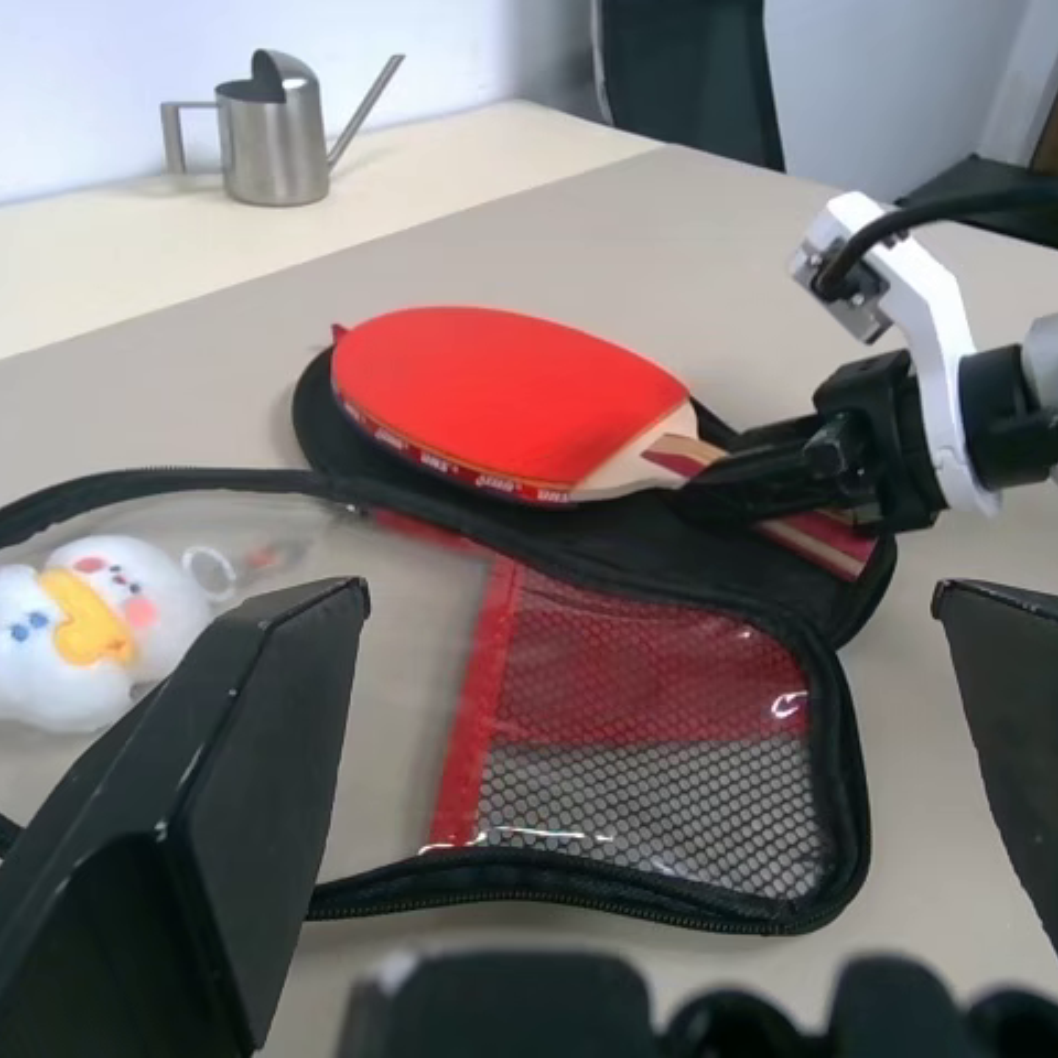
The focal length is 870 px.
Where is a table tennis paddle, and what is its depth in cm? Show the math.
Position in the image: (527, 408)
Opposite edges: (336, 350), (707, 464)
Span in pixels = √((707 − 336)² + (464 − 350)²) = 388 px
True span ≈ 17.3 cm
Distance = focal length × true span ÷ span in pixels = 870 × 17.3 ÷ 388 = 38.8 cm
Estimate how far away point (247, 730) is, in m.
0.068
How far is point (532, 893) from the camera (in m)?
0.223
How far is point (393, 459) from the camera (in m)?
0.361
